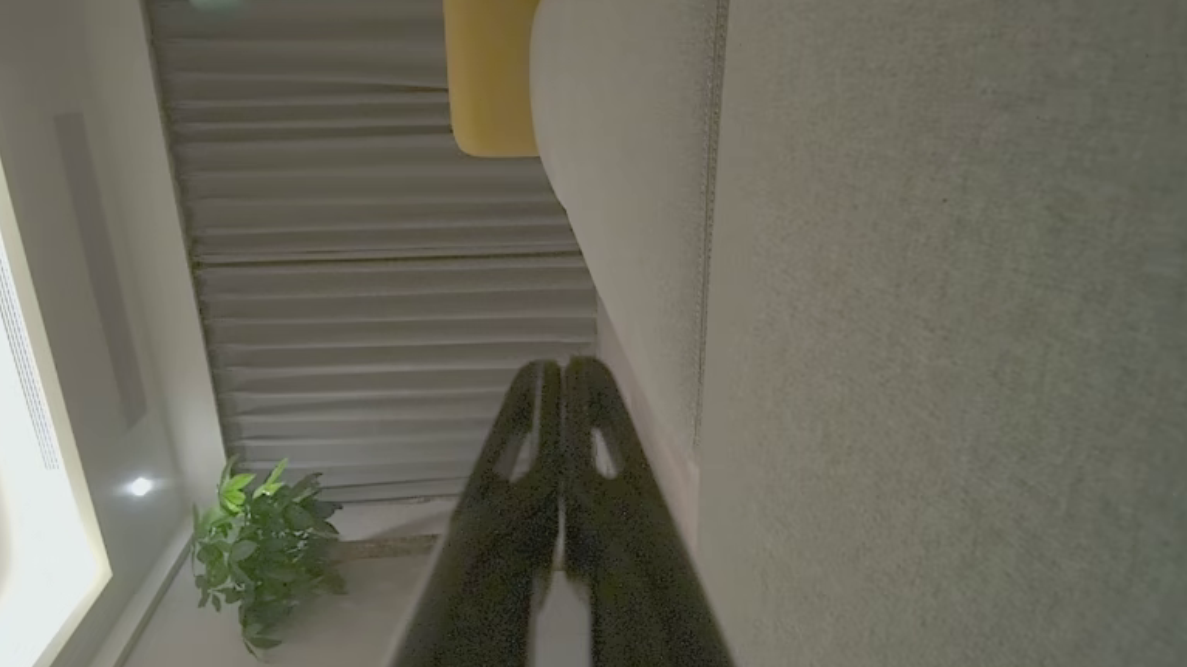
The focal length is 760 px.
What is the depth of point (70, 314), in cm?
325.9
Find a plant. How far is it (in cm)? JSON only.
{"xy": [263, 548], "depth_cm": 344.2}
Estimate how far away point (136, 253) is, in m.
3.738
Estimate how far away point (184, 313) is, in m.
3.864
